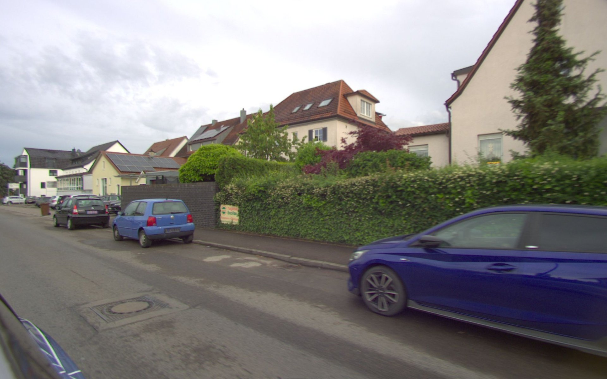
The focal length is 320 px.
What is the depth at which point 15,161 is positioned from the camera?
241ft

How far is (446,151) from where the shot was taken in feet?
49.5

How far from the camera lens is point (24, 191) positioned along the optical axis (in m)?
70.9

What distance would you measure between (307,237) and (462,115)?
9.71m

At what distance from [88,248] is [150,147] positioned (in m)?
61.4

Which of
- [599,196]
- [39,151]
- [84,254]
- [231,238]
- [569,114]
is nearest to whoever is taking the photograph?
[599,196]

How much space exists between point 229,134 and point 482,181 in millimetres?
39354

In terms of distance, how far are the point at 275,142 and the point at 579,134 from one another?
18.6m

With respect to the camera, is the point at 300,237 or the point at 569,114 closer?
the point at 569,114

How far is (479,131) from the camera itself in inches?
546

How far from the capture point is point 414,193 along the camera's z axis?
7452 millimetres

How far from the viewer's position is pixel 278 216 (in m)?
10.6

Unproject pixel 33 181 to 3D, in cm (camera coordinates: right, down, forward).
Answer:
(-5899, -150, 6999)

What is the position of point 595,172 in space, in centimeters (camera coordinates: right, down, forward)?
(503, -26, 534)

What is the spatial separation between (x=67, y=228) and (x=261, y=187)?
33.3 feet

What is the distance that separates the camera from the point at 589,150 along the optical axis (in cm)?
736

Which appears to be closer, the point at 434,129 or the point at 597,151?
the point at 597,151

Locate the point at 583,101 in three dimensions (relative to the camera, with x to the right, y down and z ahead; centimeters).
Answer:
(628, -186, 694)

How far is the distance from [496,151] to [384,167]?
27.3ft

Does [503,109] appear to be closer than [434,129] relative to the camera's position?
Yes

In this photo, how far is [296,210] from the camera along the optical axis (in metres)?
9.94

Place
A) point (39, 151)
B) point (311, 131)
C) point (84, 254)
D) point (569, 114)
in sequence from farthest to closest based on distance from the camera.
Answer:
point (39, 151) → point (311, 131) → point (84, 254) → point (569, 114)

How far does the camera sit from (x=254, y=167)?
1320cm
